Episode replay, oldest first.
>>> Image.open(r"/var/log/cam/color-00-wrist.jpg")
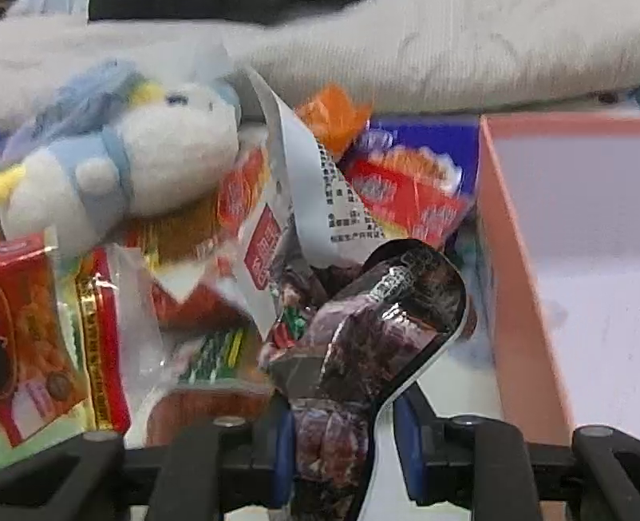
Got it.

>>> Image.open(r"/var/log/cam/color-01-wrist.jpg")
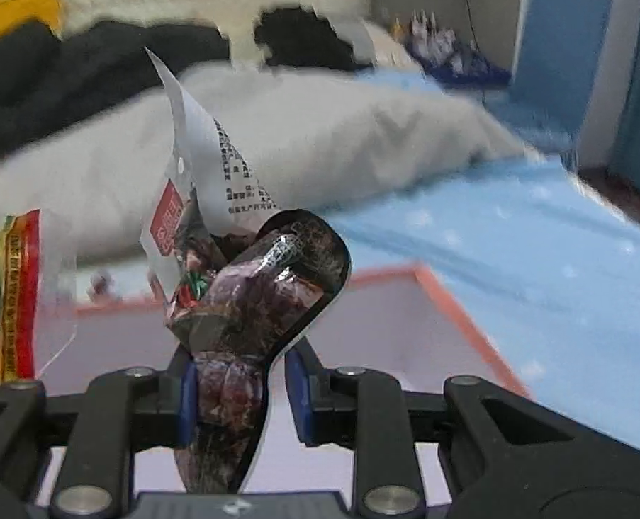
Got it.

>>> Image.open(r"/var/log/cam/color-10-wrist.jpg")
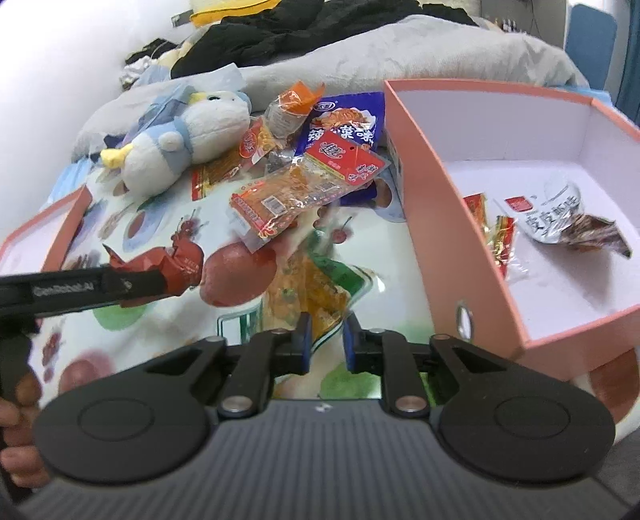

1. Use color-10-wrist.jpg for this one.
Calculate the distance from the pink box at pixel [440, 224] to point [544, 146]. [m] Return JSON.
{"answer_m": 0.316}
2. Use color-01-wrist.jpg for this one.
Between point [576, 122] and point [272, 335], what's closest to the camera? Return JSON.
{"answer": "point [272, 335]"}
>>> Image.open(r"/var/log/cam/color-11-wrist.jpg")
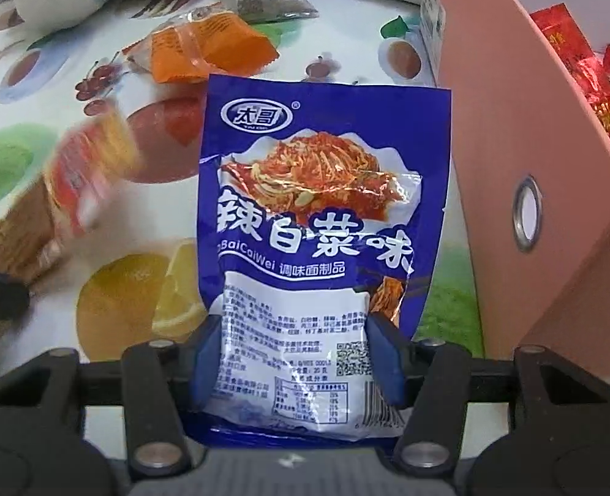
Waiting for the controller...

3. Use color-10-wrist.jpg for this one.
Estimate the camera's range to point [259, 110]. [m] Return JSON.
{"answer_m": 0.531}
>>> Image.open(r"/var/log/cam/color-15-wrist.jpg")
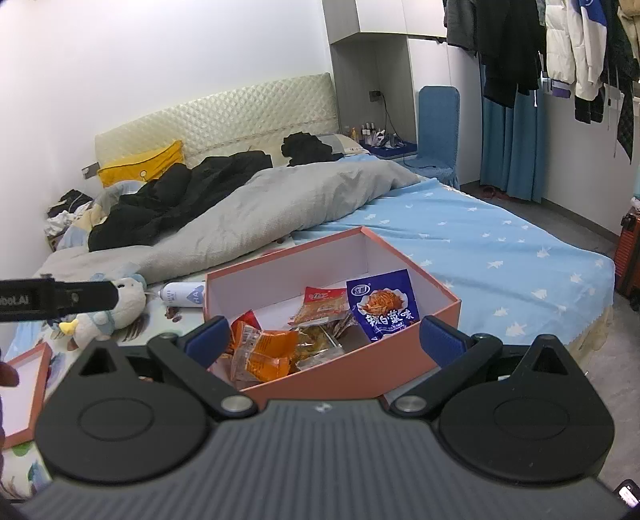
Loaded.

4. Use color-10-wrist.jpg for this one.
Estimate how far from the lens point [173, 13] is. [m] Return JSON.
{"answer_m": 1.336}
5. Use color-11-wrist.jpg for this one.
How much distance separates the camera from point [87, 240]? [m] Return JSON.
{"answer_m": 0.223}
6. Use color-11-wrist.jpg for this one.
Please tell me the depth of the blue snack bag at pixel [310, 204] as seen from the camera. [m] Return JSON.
{"answer_m": 0.175}
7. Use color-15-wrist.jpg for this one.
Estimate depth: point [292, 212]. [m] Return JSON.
{"answer_m": 0.818}
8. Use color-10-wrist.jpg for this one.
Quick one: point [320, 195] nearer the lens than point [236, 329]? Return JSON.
{"answer": false}
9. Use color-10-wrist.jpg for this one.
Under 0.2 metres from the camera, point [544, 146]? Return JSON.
{"answer": false}
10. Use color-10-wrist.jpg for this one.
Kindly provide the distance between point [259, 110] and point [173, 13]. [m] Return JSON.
{"answer_m": 1.771}
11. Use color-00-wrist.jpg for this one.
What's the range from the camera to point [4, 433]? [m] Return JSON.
{"answer_m": 0.192}
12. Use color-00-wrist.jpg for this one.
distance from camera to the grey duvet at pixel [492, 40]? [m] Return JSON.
{"answer_m": 0.583}
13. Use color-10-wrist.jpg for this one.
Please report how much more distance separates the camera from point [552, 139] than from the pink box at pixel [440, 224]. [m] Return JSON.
{"answer_m": 0.138}
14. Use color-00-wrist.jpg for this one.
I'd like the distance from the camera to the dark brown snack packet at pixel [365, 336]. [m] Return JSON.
{"answer_m": 0.131}
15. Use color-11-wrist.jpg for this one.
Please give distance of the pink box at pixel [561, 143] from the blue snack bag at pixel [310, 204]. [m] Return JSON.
{"answer_m": 0.095}
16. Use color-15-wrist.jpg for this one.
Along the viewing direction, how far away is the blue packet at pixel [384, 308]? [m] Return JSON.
{"answer_m": 0.450}
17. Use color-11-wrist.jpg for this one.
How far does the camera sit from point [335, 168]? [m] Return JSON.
{"answer_m": 0.179}
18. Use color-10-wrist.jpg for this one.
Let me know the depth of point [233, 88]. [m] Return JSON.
{"answer_m": 0.461}
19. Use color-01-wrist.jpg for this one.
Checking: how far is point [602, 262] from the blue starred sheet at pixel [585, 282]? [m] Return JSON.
{"answer_m": 0.072}
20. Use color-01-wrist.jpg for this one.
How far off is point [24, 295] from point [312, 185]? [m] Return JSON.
{"answer_m": 0.499}
